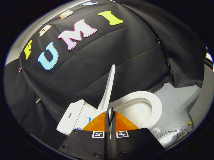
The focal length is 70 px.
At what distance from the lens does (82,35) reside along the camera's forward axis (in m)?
0.57

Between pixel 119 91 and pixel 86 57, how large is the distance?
55.5cm

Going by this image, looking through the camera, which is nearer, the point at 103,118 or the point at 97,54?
the point at 103,118

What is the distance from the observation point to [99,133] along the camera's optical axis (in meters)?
0.06

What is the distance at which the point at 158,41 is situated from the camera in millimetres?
591

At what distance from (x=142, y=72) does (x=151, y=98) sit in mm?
437

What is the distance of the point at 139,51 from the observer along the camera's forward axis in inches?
25.73

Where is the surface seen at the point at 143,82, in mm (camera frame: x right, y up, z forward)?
(429, -38, 793)

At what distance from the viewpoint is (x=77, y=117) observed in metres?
0.38

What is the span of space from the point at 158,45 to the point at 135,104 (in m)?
0.80

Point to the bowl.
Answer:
[138,114]

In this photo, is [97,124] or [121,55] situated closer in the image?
[97,124]

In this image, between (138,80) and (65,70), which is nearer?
(65,70)

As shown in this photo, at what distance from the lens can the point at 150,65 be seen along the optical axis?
714mm

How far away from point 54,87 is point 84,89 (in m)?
0.42

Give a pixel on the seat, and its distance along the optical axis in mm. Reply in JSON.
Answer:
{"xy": [155, 106], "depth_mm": 326}

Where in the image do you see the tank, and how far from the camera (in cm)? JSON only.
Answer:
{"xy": [72, 117], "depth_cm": 38.5}

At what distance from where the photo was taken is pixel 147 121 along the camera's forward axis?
28.4 cm

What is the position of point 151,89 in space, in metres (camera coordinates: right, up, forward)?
(0.585, -0.137, 0.841)

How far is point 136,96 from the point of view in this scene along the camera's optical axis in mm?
480

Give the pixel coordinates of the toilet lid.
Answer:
[108, 88]
